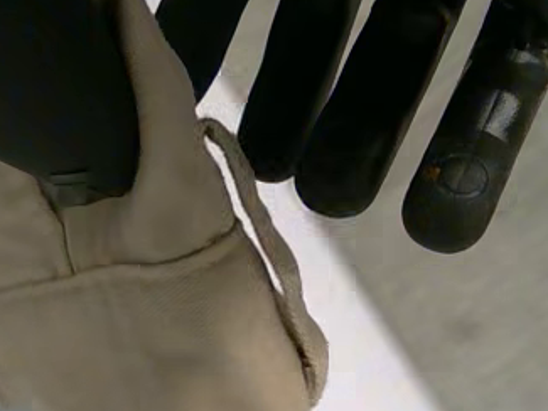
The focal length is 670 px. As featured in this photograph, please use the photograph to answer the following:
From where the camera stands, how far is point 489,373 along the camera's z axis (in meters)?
0.658

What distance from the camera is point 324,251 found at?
707 millimetres

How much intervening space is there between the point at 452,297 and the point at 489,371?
80mm

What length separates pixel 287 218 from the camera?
0.688 metres

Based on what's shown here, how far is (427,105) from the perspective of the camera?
2.245 ft

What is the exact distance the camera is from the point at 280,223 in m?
0.668

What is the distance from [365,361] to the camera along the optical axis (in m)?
0.622

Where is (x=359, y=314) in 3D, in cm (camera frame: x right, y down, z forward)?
(8.7, 11.1, 67.9)

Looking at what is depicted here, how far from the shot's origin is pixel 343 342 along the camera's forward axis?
60.9 cm

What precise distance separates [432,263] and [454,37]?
22.6 centimetres

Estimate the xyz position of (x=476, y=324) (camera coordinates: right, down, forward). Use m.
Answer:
(0.200, 0.118, 0.664)

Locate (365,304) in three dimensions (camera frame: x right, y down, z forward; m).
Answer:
(0.096, 0.105, 0.706)

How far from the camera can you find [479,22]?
65.6 cm

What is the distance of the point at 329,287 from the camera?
66.2 centimetres
